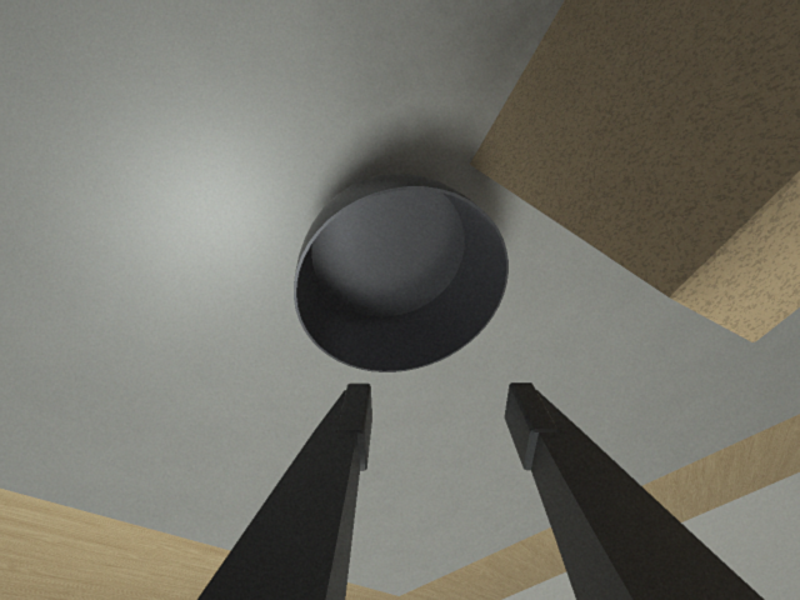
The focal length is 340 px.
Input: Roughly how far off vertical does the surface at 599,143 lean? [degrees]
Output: 0°
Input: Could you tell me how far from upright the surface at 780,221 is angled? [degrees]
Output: 90°
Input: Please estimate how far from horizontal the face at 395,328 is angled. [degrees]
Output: 76°
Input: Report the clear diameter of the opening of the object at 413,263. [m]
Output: 0.12 m
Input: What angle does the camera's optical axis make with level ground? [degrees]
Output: 53°
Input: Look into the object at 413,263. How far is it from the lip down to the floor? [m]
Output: 0.05 m
